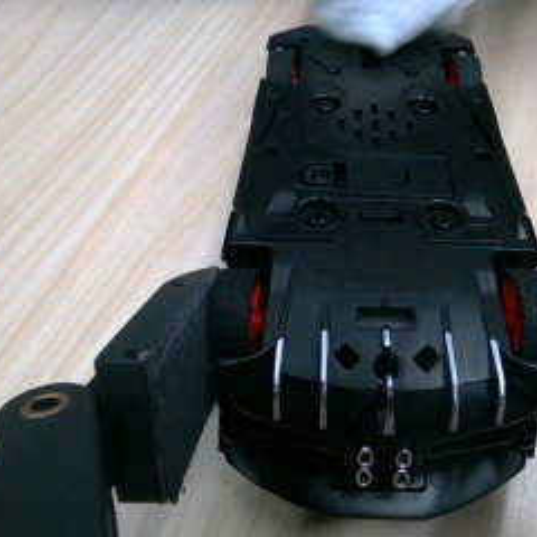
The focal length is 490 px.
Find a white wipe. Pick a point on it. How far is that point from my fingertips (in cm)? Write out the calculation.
Where the fingertips would meet: pixel (377, 301), depth ~ 11.4 cm
White wipe: pixel (372, 23), depth ~ 13.7 cm
Forward = object depth - fingertip depth = 13.7 - 11.4 = 2.3 cm
Right of the fingertips ~ 0.1 cm
Down from the fingertips ~ -7.7 cm
Straight-line distance = sqrt(forward**2 + right**2 + down**2) = sqrt(2.3**2 + 0.1**2 + (-7.7)**2) = 8.0 cm
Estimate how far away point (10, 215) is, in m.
0.157
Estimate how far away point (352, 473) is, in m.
0.079
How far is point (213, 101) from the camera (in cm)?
18.2
